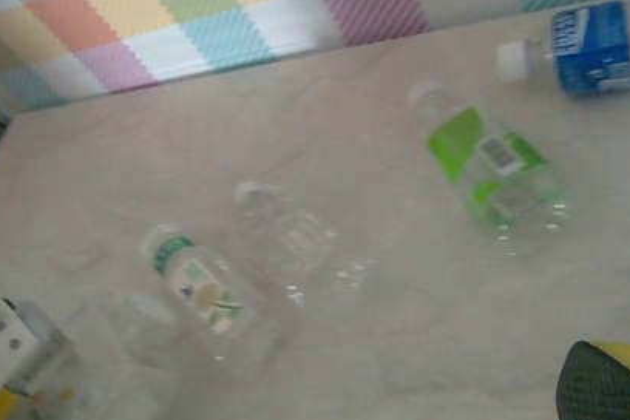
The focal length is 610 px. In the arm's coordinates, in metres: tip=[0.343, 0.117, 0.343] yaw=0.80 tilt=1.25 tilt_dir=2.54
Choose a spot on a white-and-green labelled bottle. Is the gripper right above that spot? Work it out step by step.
White-and-green labelled bottle: pixel (203, 294)
Going straight down, the gripper lands: below the picture
Gap right in the picture ≈ -0.185 m
Gap up in the picture ≈ 0.196 m
Picture right, in the arm's axes = (cos(yaw), sin(yaw)) = (cos(0.80), sin(0.80)) = (0.697, 0.717)
Picture up, in the arm's axes = (-sin(yaw), cos(yaw)) = (-0.717, 0.697)
Move = gap right × picture right + gap up × picture up = -0.185 × (0.697, 0.717) + 0.196 × (-0.717, 0.697) = (-0.269, 0.004) m
Goal = tip + move = (0.343, 0.117) + (-0.269, 0.004) = (0.074, 0.121) m
Distance to move = √((-0.269)² + 0.004²) = 0.269 m
Lined up (within 0.02 m)? 0.269 ≥ 0.02, so no
